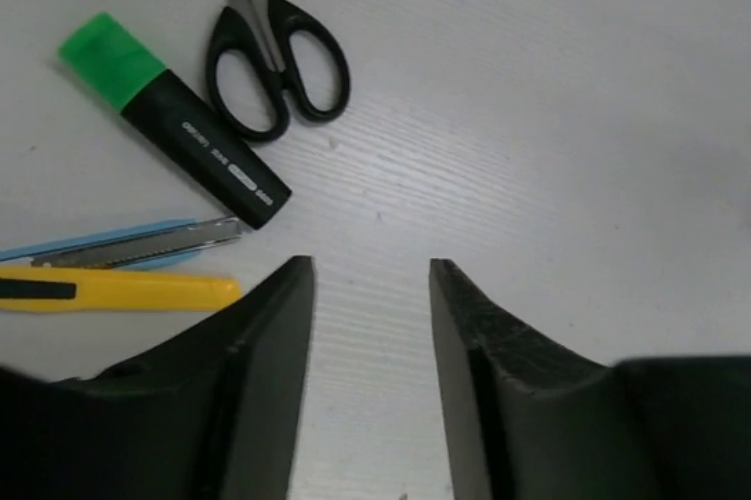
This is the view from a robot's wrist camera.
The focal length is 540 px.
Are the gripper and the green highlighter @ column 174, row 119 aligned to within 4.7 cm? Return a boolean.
False
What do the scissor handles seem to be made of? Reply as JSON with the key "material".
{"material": "plastic"}
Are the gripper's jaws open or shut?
Open
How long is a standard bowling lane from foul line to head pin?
A standard bowling lane is 60 feet, or about 18.3 metres, from the foul line to the head pin.
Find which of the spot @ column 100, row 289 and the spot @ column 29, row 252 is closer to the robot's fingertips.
The spot @ column 100, row 289.
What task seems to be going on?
A gripper seems to be getting ready to pick up or sort stationery on a table.
